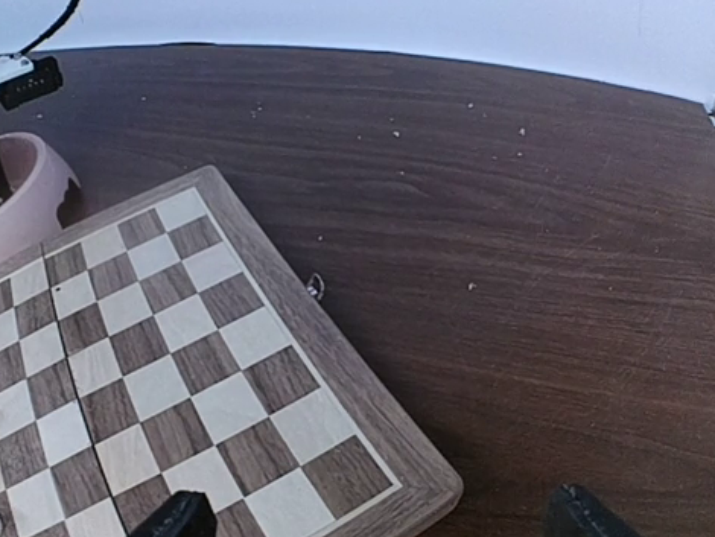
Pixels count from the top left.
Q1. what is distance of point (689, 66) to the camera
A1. 0.47 m

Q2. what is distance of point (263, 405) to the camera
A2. 0.24 m

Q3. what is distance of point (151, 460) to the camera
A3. 0.22 m

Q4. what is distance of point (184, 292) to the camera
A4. 0.29 m

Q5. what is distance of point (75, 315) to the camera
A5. 0.28 m

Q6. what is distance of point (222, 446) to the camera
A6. 0.23 m

